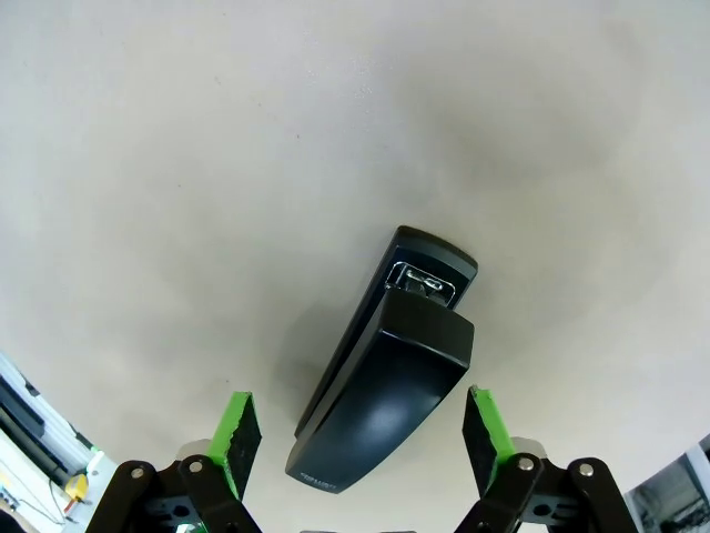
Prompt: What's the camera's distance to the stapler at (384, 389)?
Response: I'd estimate 11 cm.

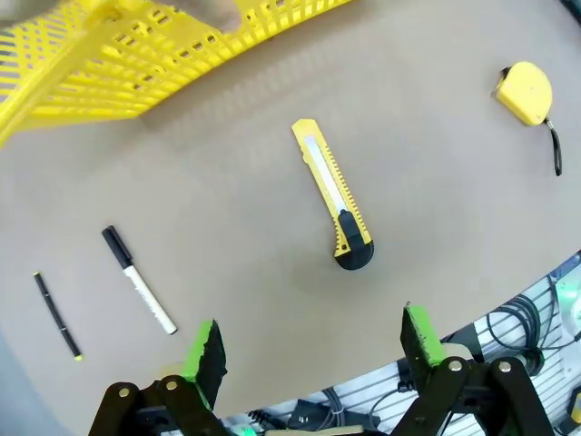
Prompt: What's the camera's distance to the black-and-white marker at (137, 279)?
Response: I'd estimate 33 cm.

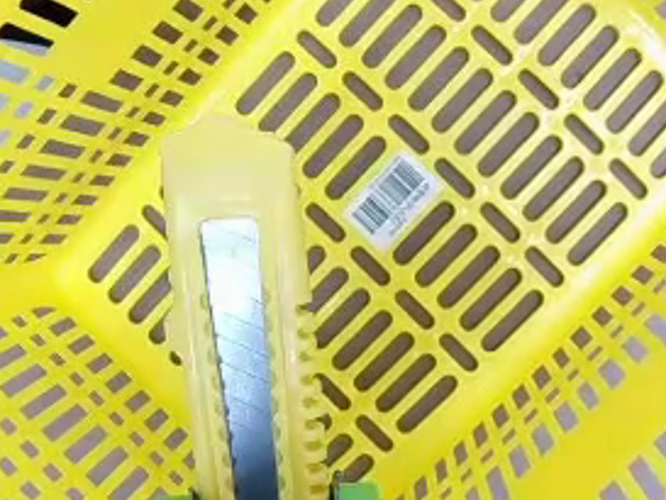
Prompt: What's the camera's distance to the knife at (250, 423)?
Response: I'd estimate 14 cm.

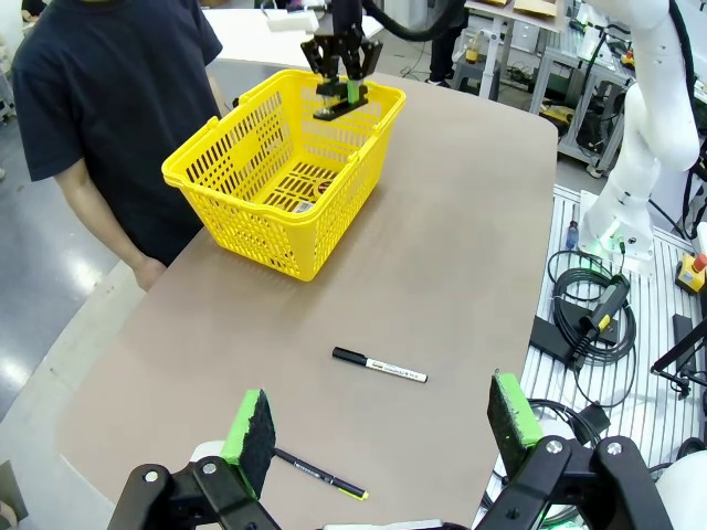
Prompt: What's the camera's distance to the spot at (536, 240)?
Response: I'd estimate 69 cm.

